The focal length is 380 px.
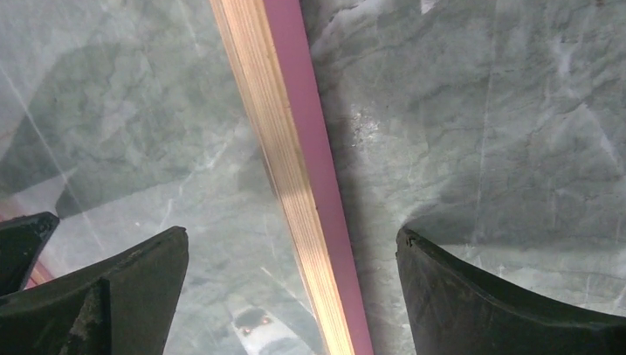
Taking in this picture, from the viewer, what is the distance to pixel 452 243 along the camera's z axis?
0.14 metres

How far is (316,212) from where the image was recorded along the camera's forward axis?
0.13 metres

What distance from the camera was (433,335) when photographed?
0.11m

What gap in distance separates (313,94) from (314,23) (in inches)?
0.86

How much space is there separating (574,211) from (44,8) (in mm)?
208

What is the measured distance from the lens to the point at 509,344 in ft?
0.22

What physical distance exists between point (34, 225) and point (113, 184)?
84 mm

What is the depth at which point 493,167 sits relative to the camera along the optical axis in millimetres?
120

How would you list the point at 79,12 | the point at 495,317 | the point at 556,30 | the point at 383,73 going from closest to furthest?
the point at 495,317 → the point at 556,30 → the point at 383,73 → the point at 79,12

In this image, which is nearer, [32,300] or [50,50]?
[32,300]

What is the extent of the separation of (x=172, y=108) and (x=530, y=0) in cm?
12.9

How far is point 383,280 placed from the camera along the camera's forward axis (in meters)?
0.17

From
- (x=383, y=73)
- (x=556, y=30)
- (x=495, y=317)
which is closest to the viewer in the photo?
(x=495, y=317)

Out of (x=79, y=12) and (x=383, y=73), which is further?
(x=79, y=12)

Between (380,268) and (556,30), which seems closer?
(556,30)

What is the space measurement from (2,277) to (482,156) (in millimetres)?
278

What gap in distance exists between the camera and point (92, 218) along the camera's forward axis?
0.801 ft

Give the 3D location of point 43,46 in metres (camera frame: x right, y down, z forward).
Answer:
(-0.119, -0.058, 0.165)

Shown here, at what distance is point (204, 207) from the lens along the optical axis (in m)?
0.19

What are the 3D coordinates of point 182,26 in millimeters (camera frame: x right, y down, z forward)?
(-46, -52, 132)

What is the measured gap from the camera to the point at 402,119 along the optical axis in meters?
0.12

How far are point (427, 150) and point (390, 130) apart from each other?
0.045 ft

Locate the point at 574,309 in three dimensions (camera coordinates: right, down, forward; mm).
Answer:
(51, 26, 74)
